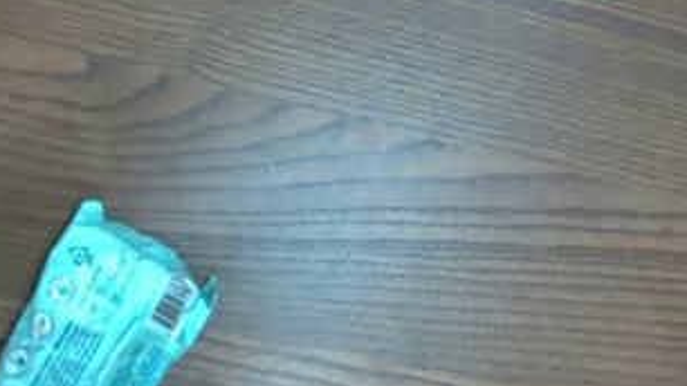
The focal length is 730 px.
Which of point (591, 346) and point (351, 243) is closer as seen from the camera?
point (351, 243)

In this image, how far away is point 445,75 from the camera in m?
0.39

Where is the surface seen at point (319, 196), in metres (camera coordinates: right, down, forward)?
(-0.012, 0.002, 0.372)

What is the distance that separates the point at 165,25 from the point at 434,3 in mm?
142

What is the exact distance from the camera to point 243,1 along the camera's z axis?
369 millimetres

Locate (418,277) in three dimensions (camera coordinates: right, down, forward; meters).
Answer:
(0.038, 0.044, 0.381)

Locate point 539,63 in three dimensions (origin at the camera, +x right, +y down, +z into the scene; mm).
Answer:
(106, -70, 404)

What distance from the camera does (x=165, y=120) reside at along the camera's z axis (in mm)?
356

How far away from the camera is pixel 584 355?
1.312 ft

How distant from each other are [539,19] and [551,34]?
0.01 meters

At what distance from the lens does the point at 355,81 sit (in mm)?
380

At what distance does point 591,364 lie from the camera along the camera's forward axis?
40.0cm

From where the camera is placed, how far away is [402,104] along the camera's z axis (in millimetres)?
385

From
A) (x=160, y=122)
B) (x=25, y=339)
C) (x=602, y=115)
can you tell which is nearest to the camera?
(x=25, y=339)

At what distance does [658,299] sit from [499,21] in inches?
6.96

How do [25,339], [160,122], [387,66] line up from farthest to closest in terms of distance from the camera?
[387,66] → [160,122] → [25,339]

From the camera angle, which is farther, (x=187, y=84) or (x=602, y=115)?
(x=602, y=115)

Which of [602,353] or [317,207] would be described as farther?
[602,353]

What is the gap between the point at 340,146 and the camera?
376 mm

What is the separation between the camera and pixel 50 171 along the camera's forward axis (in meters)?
0.34

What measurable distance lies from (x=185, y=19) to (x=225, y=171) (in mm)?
79

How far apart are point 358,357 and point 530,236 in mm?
114

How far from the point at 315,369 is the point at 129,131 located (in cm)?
15.0
